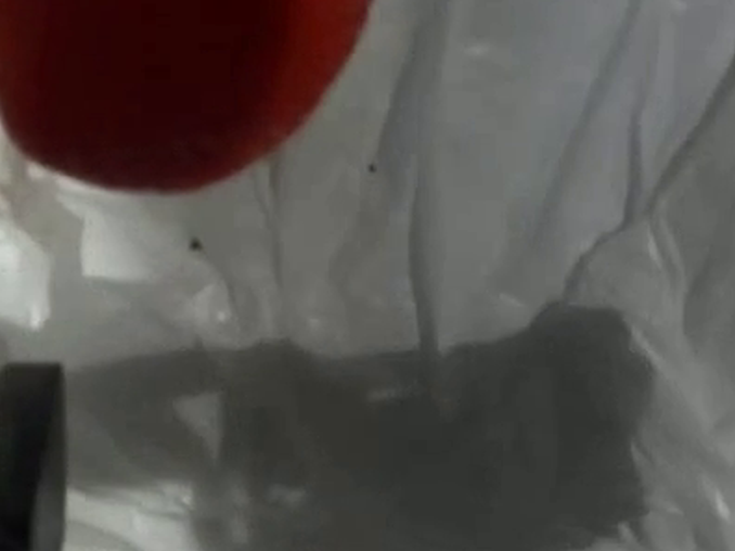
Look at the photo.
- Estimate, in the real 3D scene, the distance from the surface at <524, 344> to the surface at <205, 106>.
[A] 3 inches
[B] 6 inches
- [A]
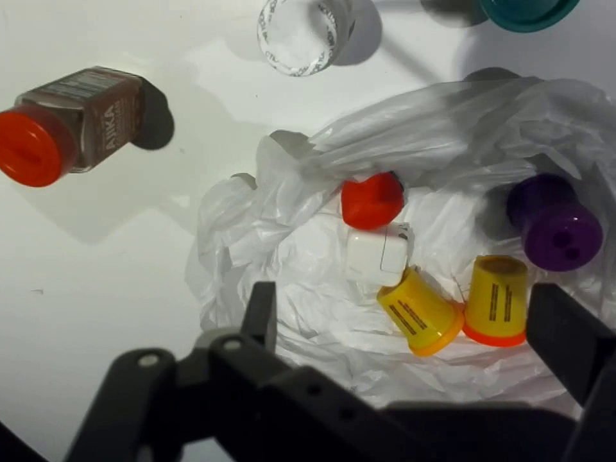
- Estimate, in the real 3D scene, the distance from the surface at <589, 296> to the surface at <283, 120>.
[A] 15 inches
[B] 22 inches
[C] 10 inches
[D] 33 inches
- [C]
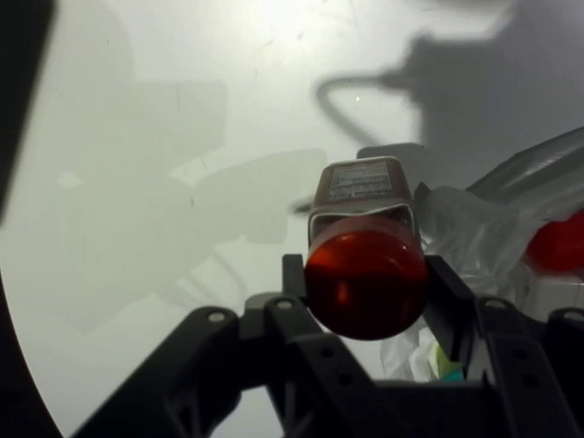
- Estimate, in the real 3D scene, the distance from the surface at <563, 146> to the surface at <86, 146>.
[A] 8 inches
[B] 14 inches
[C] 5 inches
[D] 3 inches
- [B]
